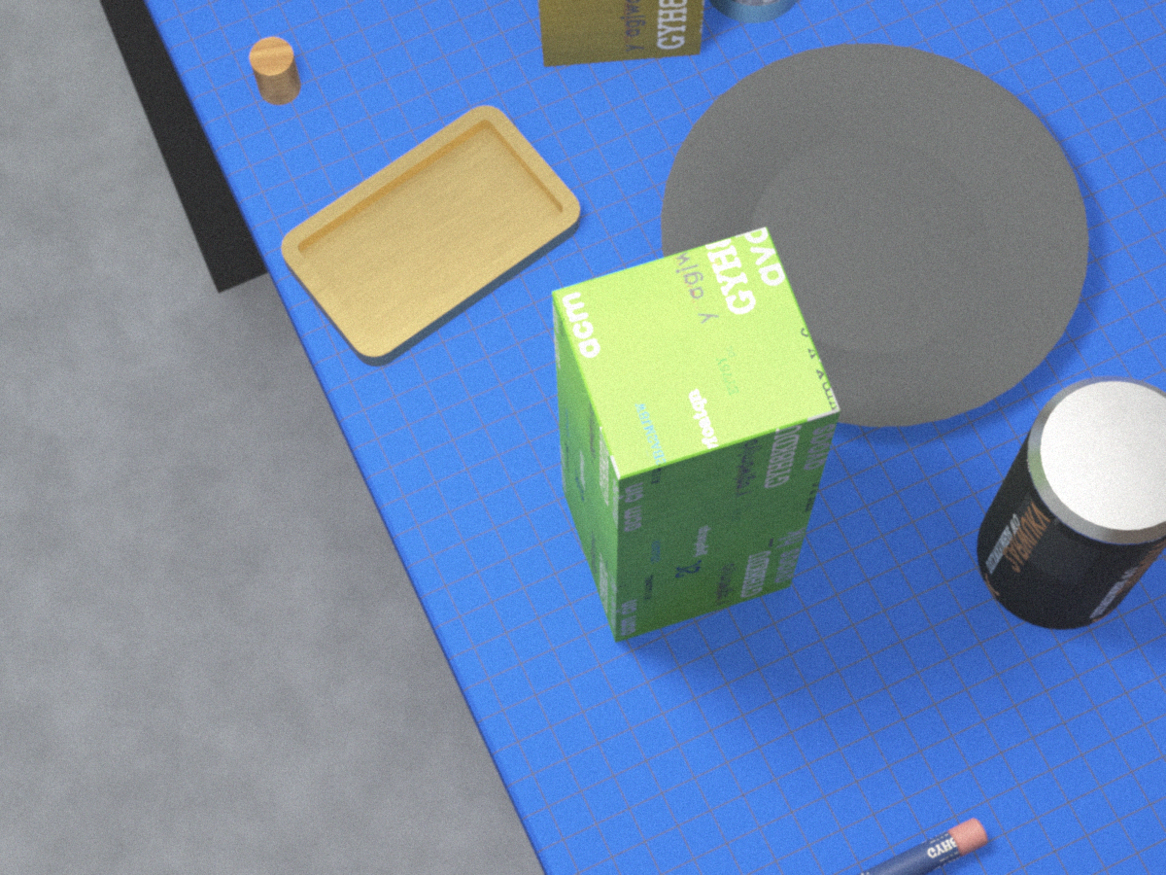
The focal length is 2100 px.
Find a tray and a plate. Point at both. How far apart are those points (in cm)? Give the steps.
Tray: at (430, 235), depth ≈ 93.5 cm
Plate: at (894, 221), depth ≈ 93.4 cm
Gap in the image plane ≈ 20.6 cm
Depth gap = 93.5 - 93.4 = 0.1 cm
Distance = √(gap in the image plane² + depth gap²) = √(20.6² + 0.1²) = 20.6 cm
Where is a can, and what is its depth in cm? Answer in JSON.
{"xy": [1080, 505], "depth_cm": 76.1}
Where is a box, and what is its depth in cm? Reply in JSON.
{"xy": [690, 430], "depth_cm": 68.9}
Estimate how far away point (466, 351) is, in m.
0.92
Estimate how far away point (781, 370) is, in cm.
69.7
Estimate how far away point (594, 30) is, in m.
0.94
